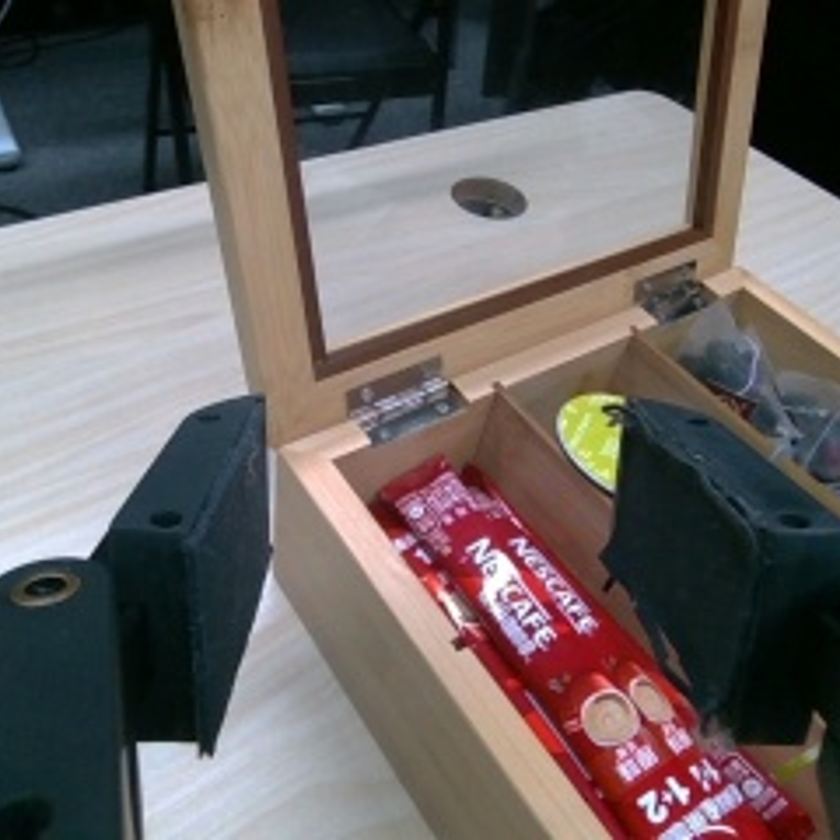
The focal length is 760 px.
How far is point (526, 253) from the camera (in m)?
0.274
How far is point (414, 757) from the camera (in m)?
0.223
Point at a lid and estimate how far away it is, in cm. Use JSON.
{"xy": [523, 211], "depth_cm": 26.8}
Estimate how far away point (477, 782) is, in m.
0.190
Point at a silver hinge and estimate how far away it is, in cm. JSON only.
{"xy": [411, 397], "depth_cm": 25.3}
